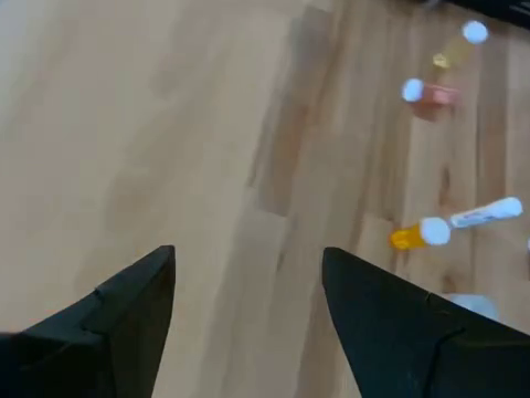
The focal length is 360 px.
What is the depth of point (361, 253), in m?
0.388
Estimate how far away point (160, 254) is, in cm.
9.7
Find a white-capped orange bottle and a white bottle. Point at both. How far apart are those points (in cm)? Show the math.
White-capped orange bottle: at (431, 232), depth ≈ 34.0 cm
White bottle: at (504, 209), depth ≈ 35.1 cm
Difference in the image plane ≈ 8.2 cm
Depth difference = 35.1 - 34.0 = 1.1 cm
Total distance = √(difference in the image plane² + depth difference²) = √(8.2² + 1.1²) = 8.3 cm
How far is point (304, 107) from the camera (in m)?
0.426
